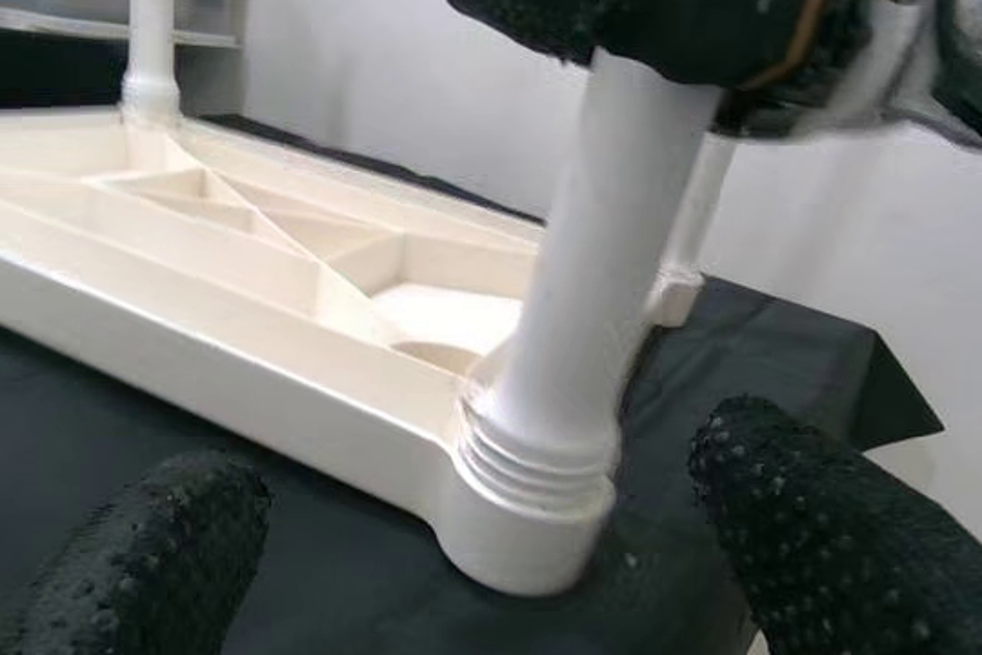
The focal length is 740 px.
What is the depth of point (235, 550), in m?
0.090
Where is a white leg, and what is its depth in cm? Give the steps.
Location: (528, 499)
Edges: (501, 587), (647, 69)
Size in pixels = √((647 - 501)² + (587 - 69)²) = 538 px
True size ≈ 17.7 cm
Distance from the camera = focal length · true size / size in pixels = 740 · 17.7 / 538 = 24.3 cm
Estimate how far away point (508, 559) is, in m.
0.270
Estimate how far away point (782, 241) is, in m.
0.686
